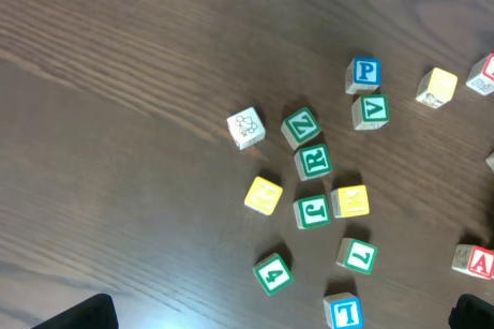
Question: How wide is the yellow cube at 265,192, for grasping purposes? (in mm)
Answer: about 30 mm

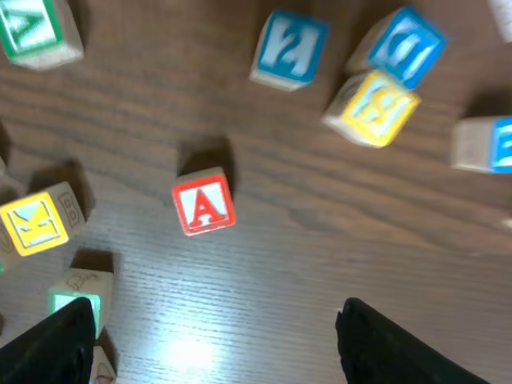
Question: How wide is the blue block at 410,47, for grasping purposes? (in mm)
Answer: about 30 mm

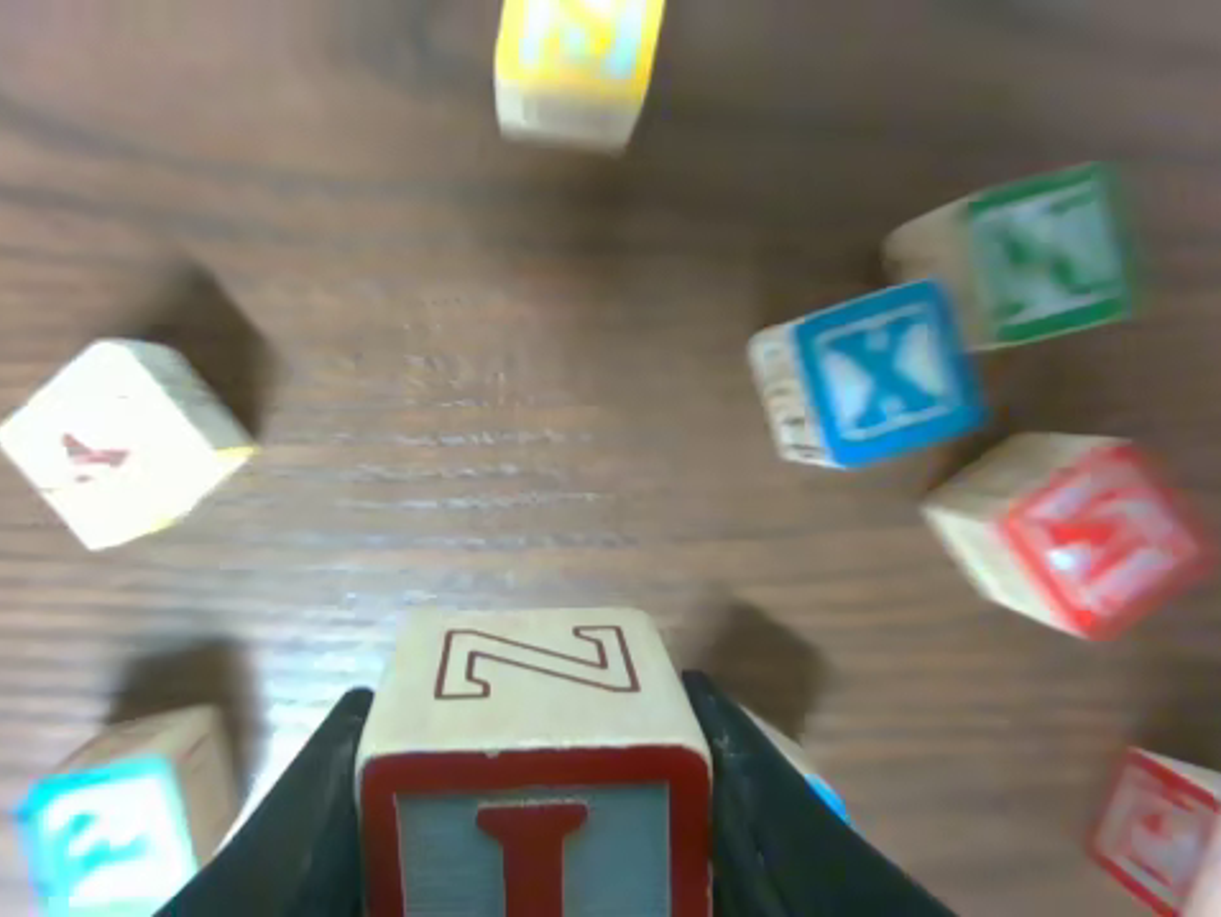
Question: How wide is the red-edged block at 1066,530, for grasping purposes? (in mm)
Answer: about 43 mm

